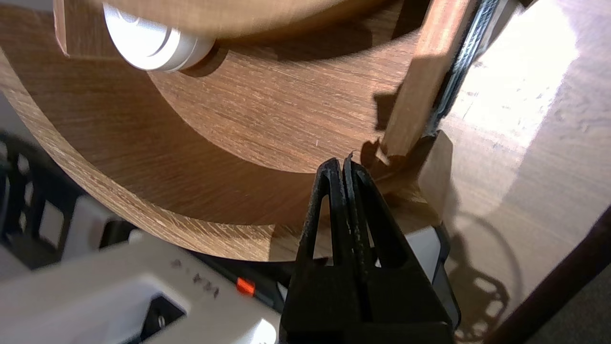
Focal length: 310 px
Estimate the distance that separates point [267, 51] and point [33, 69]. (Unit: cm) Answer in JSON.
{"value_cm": 17.0}
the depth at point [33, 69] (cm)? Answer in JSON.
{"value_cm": 22.2}
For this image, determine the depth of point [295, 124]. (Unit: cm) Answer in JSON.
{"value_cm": 24.3}
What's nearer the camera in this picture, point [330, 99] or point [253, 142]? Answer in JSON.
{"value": "point [330, 99]"}
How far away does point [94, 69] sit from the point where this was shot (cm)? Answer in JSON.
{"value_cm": 25.5}
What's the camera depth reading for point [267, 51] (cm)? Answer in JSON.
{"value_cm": 23.7}
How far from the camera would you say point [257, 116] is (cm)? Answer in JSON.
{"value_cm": 25.9}
